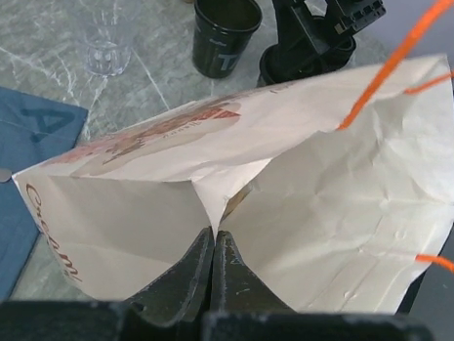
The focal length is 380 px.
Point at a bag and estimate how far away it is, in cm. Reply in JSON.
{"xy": [328, 210], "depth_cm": 27.3}
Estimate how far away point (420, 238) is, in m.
0.263
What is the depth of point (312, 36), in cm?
36.9
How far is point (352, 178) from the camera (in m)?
0.279
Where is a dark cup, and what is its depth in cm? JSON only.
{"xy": [228, 16], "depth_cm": 52.6}
